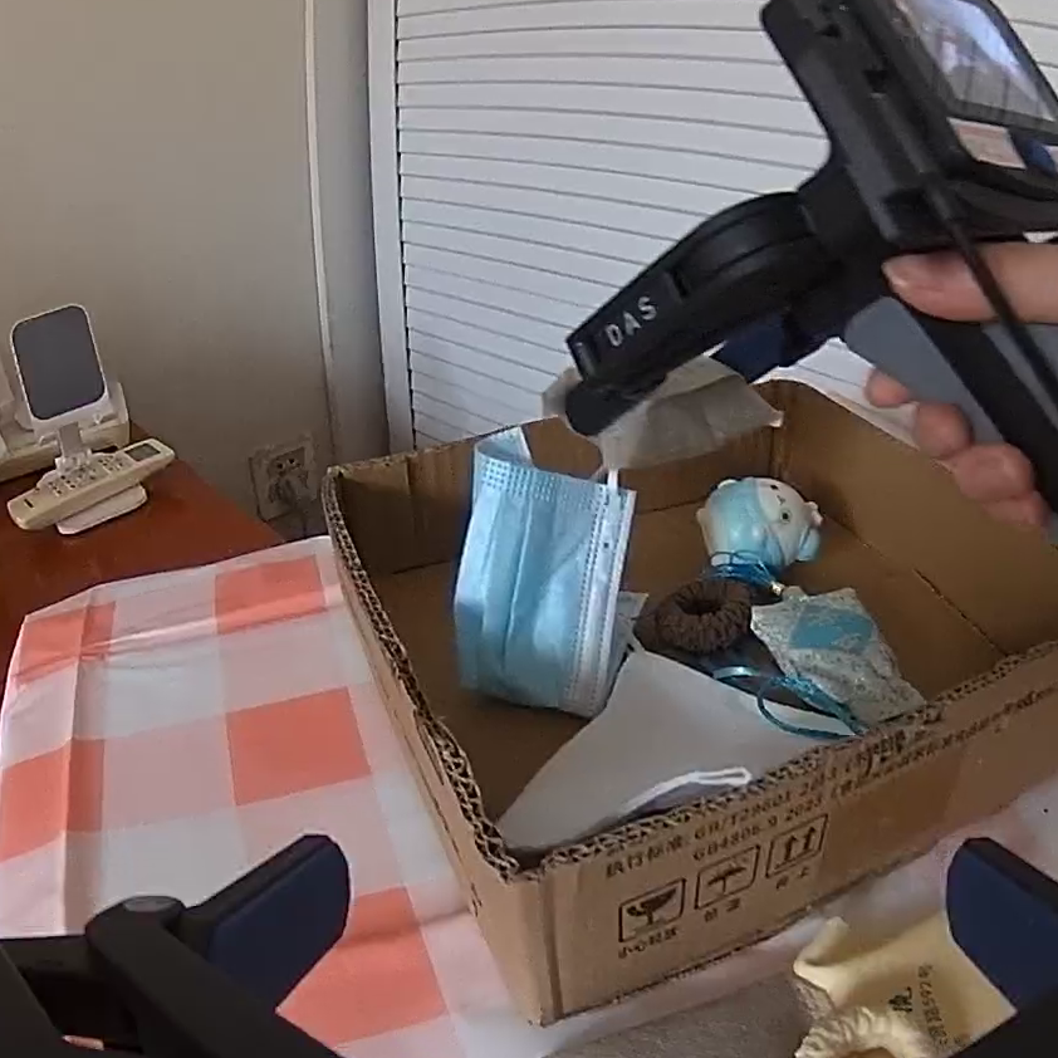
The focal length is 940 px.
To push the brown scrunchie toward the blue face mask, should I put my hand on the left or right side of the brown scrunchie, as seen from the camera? Right.
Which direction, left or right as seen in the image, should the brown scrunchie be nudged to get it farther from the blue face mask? Right.
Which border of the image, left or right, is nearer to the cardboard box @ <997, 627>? Right.
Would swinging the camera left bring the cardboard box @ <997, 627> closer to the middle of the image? No.
